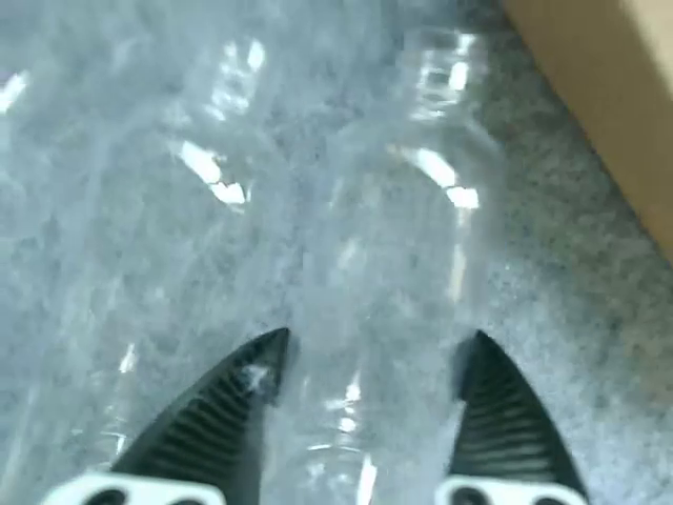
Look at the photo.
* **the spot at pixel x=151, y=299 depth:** 12.6 cm
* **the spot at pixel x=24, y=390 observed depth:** 13.1 cm
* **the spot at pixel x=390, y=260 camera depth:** 12.6 cm
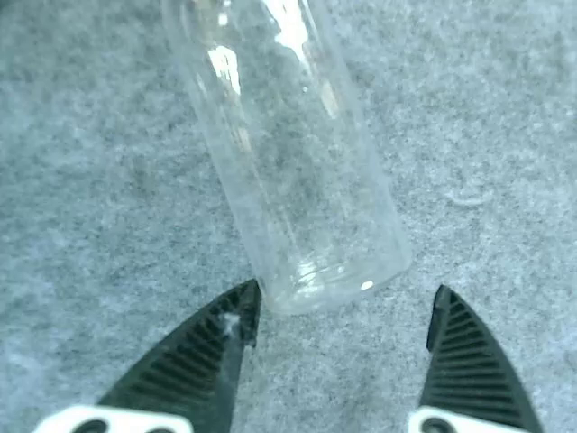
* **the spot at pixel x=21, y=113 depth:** 11.3 cm
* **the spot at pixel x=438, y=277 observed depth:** 14.2 cm
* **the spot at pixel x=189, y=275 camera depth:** 12.3 cm
